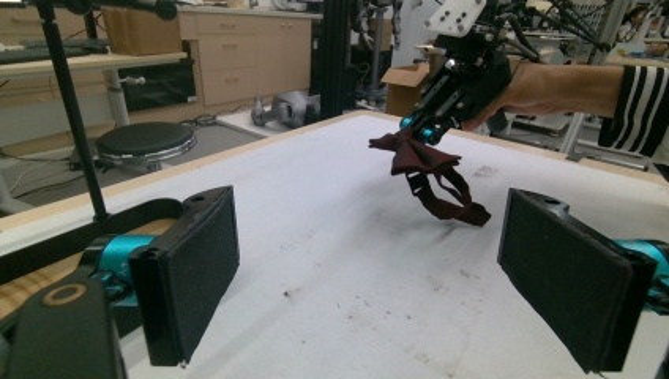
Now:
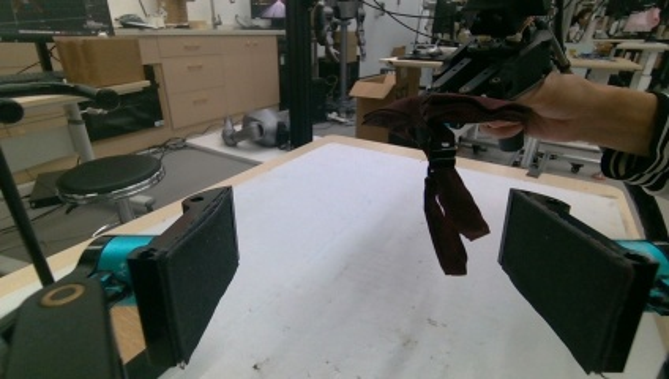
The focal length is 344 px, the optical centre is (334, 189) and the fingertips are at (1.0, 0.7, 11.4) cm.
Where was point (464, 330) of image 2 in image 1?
[497, 283]
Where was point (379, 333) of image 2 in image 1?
[410, 278]
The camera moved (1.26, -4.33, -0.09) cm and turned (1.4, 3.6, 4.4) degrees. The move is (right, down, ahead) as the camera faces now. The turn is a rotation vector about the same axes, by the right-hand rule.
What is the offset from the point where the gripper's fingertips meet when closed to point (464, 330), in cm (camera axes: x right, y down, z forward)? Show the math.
Same point in image 1: (497, 283)
Lens distortion: small
Without the rotation = (497, 283) rotated by (-1.4, -3.6, -4.4) degrees = (479, 278)
Shift in y = 278 - 330 = -52 px
Pixels from centre = 278 - 189 = 89 px
Depth = (focal length * move down - pixels from centre * move ahead) / shift = (344 * (-4.33) - 89 * (-0.09)) / (-52) = (-1489.52 - (-8.01)) / (-52) = -1481.51 / (-52) = 28.5 cm
Right of the camera ≈ 10.9 cm
Down from the camera ≈ 11.8 cm
Offset = (right, down, depth) - fingertips = (10.9, 11.8, 28.5) - (1.0, 0.7, 11.4) = (9.9, 11.1, 17.1) cm
Would the fingertips close on that exact spot? no
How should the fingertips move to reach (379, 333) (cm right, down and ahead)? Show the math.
Same point in image 1: (410, 278)
Lens distortion: small
Without the rotation = (410, 278) rotated by (-1.4, -3.6, -4.4) degrees = (395, 281)
Shift in y = 281 - 333 = -52 px
Pixels from centre = 281 - 189 = 92 px
Depth = (focal length * move down - pixels from centre * move ahead) / shift = (344 * (-4.33) - 92 * (-0.09)) / (-52) = (-1489.52 - (-8.28)) / (-52) = -1481.24 / (-52) = 28.5 cm
Right of the camera ≈ 3.7 cm
Down from the camera ≈ 12.1 cm
Offset = (right, down, depth) - fingertips = (3.7, 12.1, 28.5) - (1.0, 0.7, 11.4) = (2.7, 11.4, 17.1) cm
Would the fingertips close on that exact spot? no
